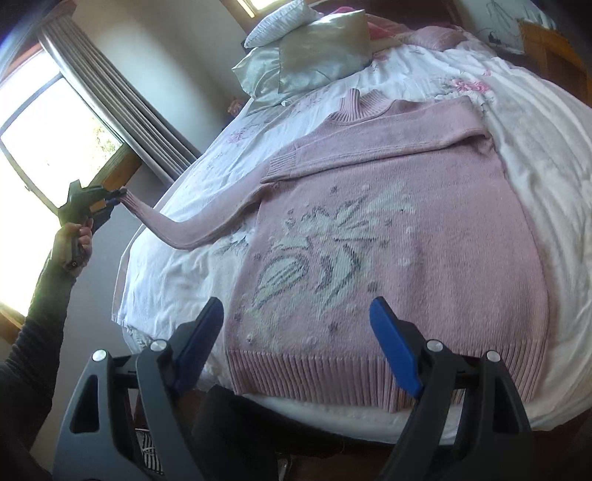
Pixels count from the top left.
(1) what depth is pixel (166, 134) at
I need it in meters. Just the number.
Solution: 1.218
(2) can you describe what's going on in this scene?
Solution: a pink knit sweater is spread out on a bed with white floral bedding, and a hand on the left is using a dark gripping tool on the end of one sleeve. pillows are piled at the far end of the bed and daylight comes in through a window on the left. a black gripper with blue pads reaches in from the bottom.
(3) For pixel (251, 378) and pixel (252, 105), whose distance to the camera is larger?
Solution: pixel (252, 105)
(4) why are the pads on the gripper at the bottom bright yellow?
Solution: they aren't yellow, the pads on that gripper are blue.
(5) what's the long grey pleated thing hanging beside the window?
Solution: that's a curtain, pulled to the side of the window.
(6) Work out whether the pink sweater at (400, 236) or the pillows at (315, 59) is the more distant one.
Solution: pillows
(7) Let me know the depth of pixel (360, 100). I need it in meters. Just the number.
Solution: 0.472
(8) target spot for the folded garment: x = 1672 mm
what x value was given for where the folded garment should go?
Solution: the x value given for the folded garment is 1672 mm.
